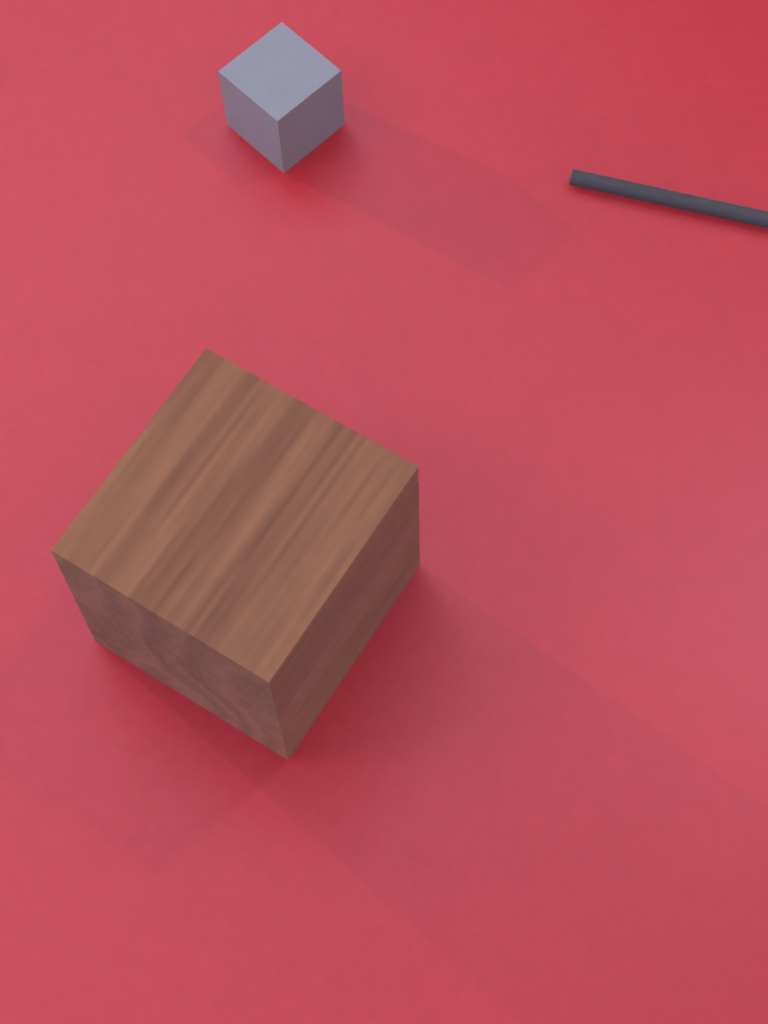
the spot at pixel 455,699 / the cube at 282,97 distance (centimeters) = 17
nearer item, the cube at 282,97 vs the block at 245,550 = block
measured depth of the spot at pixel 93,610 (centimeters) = 42
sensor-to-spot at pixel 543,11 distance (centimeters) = 52
